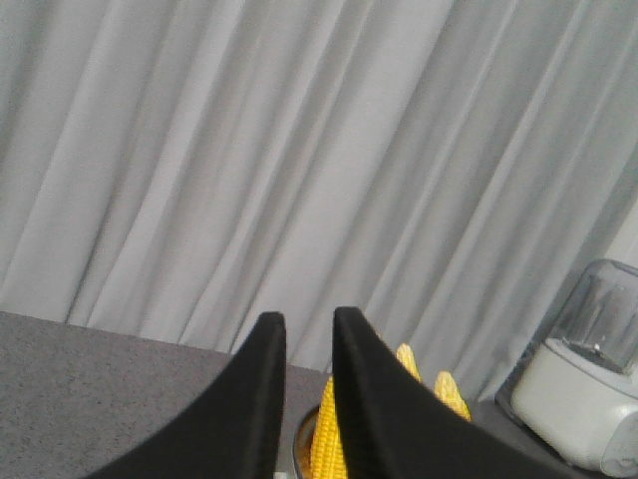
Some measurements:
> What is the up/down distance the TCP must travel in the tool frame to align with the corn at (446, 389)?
Down: 27.0cm.
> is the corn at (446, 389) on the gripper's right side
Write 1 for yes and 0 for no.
1
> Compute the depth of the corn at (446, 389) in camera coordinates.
49.8cm.
